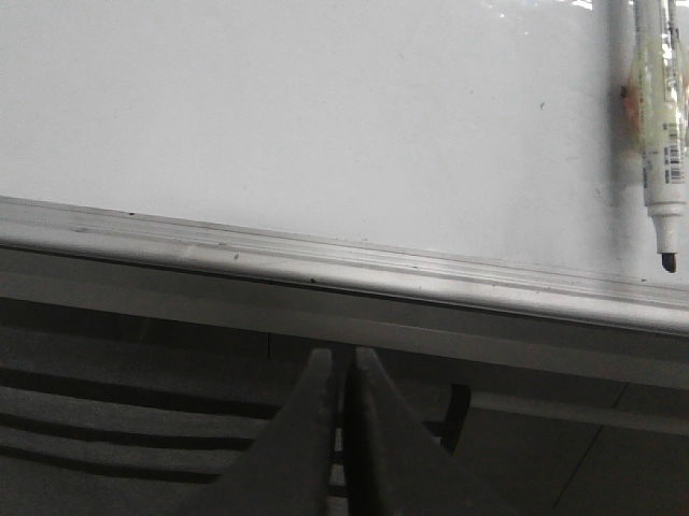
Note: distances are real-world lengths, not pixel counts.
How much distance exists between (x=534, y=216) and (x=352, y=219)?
7.6 centimetres

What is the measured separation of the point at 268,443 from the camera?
76mm

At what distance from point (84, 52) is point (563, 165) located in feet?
0.692

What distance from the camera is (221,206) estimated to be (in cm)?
22.9

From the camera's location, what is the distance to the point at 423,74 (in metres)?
0.228

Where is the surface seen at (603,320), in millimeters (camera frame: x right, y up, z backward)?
(105, -34, -218)

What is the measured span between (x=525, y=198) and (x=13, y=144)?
8.71 inches

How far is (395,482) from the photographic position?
0.221 ft

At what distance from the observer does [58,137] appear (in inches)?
9.14

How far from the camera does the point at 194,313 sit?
0.233m

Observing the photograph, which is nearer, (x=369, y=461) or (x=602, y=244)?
(x=369, y=461)

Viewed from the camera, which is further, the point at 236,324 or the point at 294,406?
the point at 236,324

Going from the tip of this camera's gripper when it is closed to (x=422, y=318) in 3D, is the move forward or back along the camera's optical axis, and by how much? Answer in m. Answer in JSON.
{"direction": "forward", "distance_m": 0.103}

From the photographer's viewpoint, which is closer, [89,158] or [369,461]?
[369,461]

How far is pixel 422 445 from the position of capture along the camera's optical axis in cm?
7.7

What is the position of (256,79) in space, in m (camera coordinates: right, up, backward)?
(-0.038, 0.068, -0.231)

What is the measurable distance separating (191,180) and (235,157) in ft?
0.070

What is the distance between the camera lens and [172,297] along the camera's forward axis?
22.9 cm

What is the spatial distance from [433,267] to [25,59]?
0.199 m

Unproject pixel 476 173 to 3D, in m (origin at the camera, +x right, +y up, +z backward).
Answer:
(0.056, 0.027, -0.225)

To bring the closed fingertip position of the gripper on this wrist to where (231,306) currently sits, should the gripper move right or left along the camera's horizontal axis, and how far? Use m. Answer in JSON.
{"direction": "left", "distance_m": 0.048}

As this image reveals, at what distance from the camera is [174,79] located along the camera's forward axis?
9.12 inches

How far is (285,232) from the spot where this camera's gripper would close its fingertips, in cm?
11.9

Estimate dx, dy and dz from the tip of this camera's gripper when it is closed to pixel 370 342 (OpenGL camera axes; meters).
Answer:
(0.012, -0.013, -0.116)

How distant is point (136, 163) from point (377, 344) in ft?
0.430
